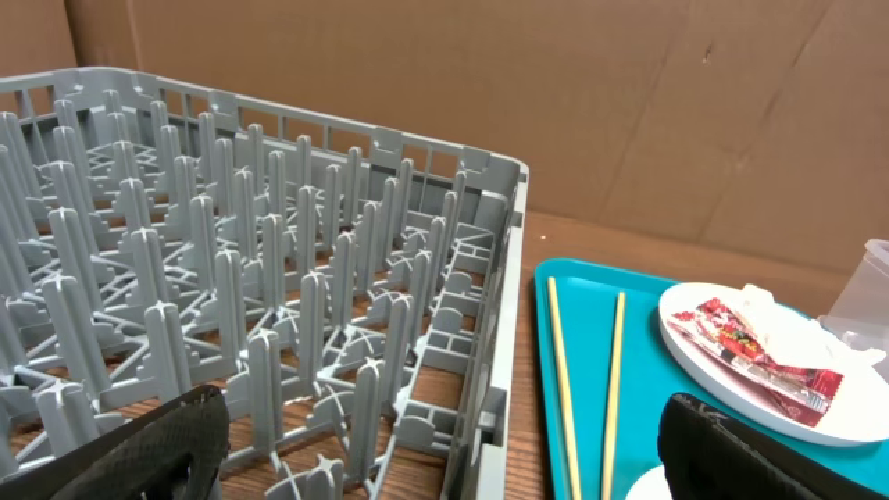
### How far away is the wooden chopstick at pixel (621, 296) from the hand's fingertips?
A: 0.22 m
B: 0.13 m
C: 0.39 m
C: 0.39 m

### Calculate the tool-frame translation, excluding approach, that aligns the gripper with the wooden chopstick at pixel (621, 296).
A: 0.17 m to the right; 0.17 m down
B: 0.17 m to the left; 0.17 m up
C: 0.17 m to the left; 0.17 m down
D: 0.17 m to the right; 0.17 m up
A: 0.17 m to the right; 0.17 m down

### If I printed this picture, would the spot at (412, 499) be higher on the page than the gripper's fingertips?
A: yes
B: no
B: no

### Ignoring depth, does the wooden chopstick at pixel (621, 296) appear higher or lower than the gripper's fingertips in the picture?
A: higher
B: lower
A: higher

